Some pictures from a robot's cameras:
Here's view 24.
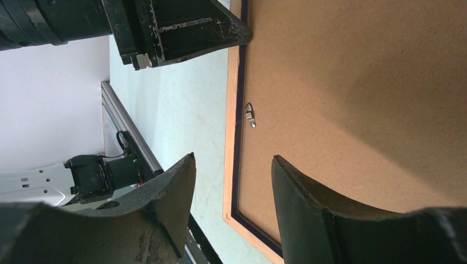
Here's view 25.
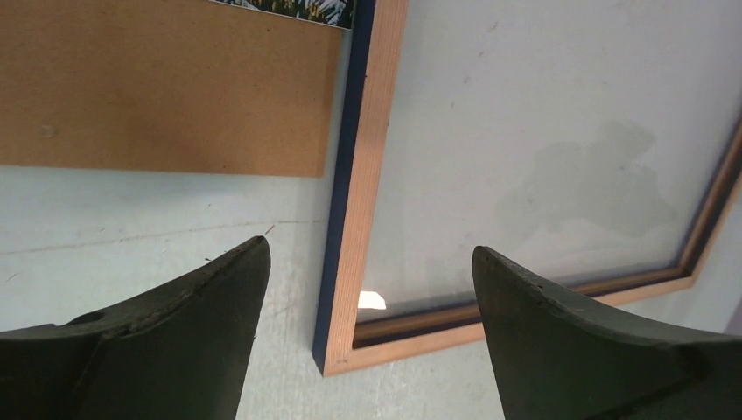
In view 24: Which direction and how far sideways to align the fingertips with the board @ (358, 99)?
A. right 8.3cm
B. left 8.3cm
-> A
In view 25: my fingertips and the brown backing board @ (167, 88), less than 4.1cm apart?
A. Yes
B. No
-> B
